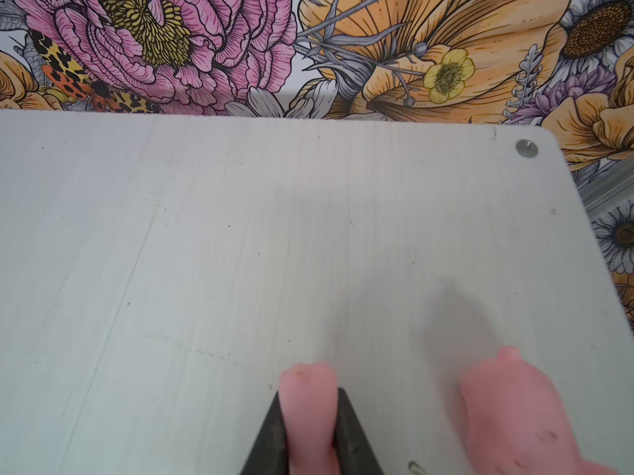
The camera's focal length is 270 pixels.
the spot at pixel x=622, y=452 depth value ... 100 mm.
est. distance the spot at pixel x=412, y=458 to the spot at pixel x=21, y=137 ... 295 mm.
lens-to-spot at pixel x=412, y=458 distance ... 100 mm.
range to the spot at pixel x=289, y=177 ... 163 mm.
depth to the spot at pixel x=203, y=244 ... 144 mm.
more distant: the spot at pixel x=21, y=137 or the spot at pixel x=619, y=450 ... The spot at pixel x=21, y=137.
